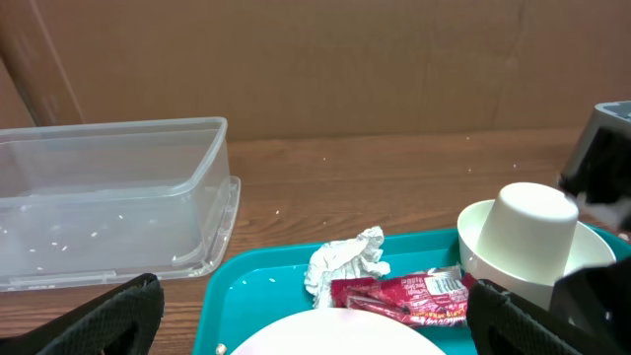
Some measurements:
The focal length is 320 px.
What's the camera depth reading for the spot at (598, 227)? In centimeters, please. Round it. 36cm.
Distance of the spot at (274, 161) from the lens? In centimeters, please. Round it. 54cm.
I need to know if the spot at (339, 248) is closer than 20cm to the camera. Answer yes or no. No.
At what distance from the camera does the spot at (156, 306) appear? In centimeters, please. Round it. 9cm.
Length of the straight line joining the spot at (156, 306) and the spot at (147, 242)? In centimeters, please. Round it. 24cm.
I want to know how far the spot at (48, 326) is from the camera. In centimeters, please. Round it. 6cm.
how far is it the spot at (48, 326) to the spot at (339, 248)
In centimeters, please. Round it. 25cm.
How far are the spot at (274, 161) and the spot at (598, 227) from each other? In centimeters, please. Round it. 44cm.
